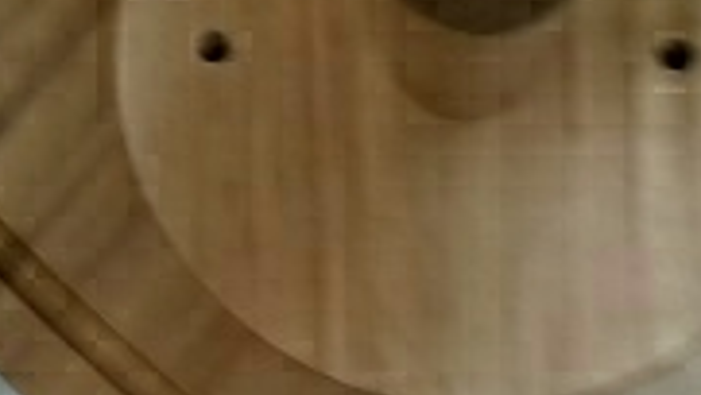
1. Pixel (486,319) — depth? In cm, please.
23.3 centimeters
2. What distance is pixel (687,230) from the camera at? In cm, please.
23.3 centimeters
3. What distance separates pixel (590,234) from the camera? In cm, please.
23.4 centimeters
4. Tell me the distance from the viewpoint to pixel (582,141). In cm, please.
23.6 centimeters
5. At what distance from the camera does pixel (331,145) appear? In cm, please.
23.8 centimeters
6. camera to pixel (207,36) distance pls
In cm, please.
24.3 centimeters
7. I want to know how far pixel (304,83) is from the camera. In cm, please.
24.0 centimeters
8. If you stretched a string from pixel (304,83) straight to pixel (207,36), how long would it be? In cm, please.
2.3 centimeters
